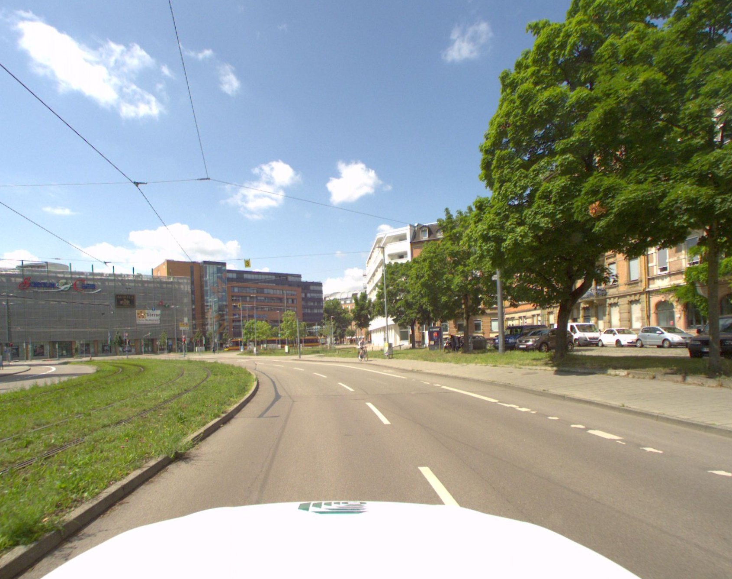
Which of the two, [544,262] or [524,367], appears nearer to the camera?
[544,262]

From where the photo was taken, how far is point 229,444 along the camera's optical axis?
241 inches

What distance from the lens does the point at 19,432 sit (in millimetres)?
6679

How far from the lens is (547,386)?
1309cm

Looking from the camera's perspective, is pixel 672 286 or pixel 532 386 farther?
pixel 672 286

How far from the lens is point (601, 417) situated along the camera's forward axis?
28.6ft

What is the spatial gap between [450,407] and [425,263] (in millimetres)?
25927

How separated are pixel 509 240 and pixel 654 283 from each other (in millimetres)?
28122

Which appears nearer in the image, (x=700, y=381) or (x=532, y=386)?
(x=700, y=381)

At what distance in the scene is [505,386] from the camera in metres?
14.2

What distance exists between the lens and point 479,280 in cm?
3011

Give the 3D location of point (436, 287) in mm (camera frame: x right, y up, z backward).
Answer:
(4764, 23, -30108)

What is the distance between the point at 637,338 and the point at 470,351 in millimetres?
12113

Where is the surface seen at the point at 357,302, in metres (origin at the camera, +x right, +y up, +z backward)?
(-0.99, -1.31, -40.43)

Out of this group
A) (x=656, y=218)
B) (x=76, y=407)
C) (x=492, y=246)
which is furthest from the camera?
(x=492, y=246)

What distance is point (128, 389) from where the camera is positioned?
13.9 metres

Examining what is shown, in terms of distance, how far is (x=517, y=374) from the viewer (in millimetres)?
16587

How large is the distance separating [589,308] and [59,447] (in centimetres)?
4713

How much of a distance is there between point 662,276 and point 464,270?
55.6 ft

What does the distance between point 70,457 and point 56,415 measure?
462cm

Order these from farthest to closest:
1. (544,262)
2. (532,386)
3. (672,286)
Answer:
(672,286), (544,262), (532,386)

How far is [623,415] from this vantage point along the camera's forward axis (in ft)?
29.6

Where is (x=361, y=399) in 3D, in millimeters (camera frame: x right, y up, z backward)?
(-185, -3130, -11814)
